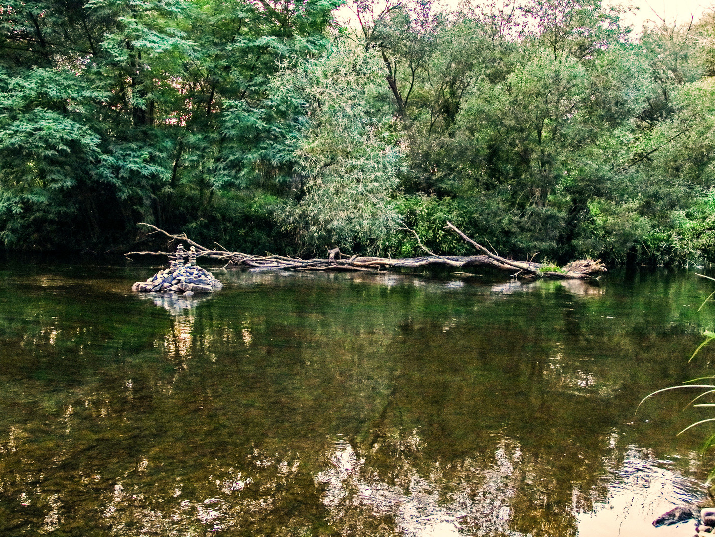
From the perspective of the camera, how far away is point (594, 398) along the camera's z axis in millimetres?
6034

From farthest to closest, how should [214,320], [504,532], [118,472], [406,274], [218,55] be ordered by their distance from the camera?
[218,55] > [406,274] > [214,320] > [118,472] > [504,532]

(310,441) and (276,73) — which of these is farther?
(276,73)

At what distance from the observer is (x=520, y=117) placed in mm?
21412

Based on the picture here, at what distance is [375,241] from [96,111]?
11.8 m

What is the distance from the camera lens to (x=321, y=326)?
32.3 ft

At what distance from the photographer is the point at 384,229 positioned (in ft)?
68.6

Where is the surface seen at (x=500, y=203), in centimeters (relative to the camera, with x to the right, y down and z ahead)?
(554, -250, 2270)

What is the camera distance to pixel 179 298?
42.8 ft

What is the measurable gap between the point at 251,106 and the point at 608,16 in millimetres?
17008

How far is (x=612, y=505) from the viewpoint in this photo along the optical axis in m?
3.79

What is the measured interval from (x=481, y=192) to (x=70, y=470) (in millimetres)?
20843

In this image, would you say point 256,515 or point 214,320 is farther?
point 214,320

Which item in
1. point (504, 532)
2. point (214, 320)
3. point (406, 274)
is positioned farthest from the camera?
point (406, 274)

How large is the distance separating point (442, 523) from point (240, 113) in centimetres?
2161

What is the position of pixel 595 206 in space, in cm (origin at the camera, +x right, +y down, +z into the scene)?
(911, -238, 2240)

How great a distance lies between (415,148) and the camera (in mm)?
24965

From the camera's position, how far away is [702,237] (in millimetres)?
25231

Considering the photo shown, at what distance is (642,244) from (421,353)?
67.4 ft

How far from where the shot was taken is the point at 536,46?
25494 millimetres

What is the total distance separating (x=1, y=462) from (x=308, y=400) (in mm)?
2570

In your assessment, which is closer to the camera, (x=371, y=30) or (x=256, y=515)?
(x=256, y=515)

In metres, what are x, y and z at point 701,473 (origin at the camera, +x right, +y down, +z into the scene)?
(2.51, 1.49, 4.25)
